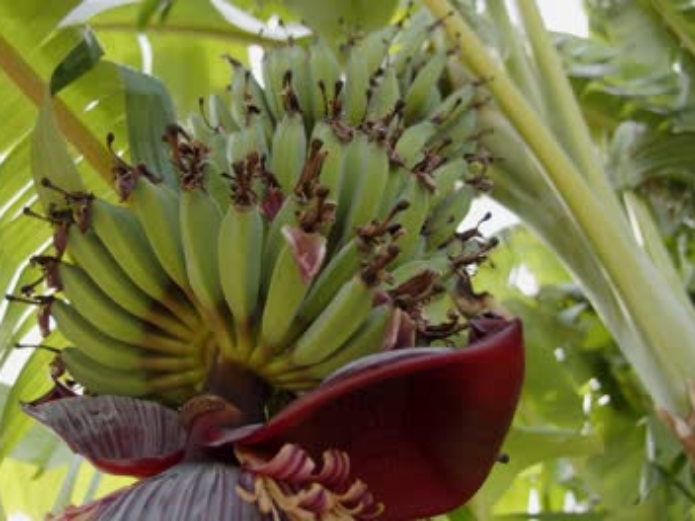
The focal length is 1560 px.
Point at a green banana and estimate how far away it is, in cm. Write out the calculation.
Pixel: (109, 344)
Opposite edges: (52, 316), (188, 368)
Size in the image = √((188 - 52)² + (368 - 316)²) = 146 px
Actual size ≈ 11.2 cm
Depth = focal length × actual size / size in the image = 1560 × 11.2 / 146 = 119.7 cm
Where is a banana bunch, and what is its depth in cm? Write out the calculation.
Pixel: (279, 225)
Opposite edges: (46, 332), (476, 123)
Size in the image = √((476 - 46)² + (332 - 123)²) = 478 px
Actual size ≈ 36.9 cm
Depth = focal length × actual size / size in the image = 1560 × 36.9 / 478 = 120.4 cm
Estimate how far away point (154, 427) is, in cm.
112.5
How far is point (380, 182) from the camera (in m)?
1.219
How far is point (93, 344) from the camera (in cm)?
120.3
